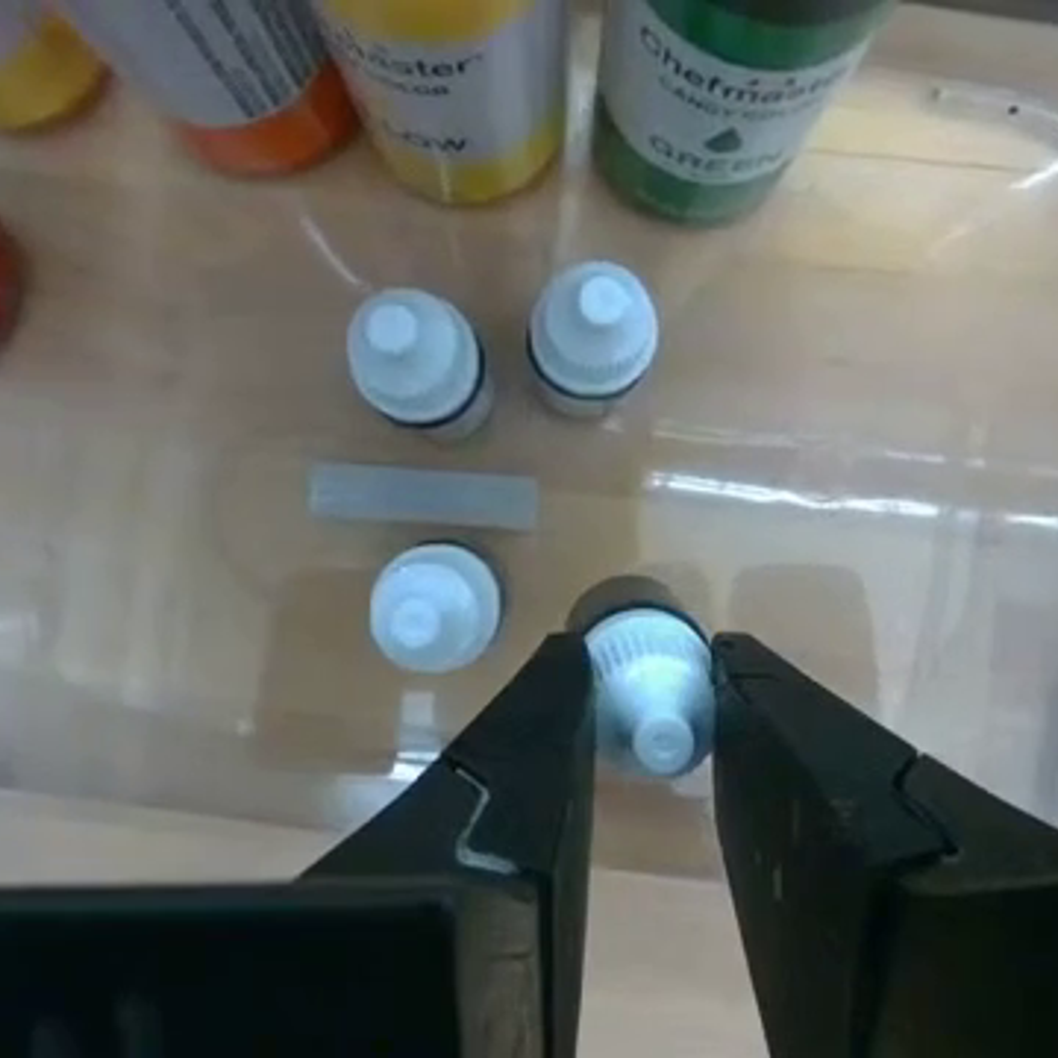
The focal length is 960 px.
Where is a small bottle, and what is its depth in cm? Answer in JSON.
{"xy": [415, 354], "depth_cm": 12.6}
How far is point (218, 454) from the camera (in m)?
0.167
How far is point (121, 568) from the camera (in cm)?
16.6
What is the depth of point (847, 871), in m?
0.067
